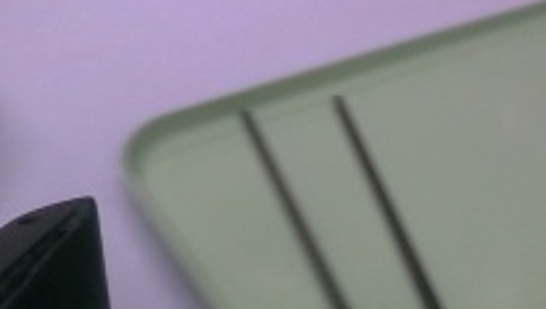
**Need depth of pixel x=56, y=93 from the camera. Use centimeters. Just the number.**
30.6

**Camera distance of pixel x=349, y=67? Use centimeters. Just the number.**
32.4

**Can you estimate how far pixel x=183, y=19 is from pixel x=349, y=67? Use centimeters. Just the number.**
11.7

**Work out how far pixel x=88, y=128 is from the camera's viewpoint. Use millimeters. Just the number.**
285

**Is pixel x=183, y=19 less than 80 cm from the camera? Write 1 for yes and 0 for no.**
1

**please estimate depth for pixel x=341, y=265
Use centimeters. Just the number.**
22.2

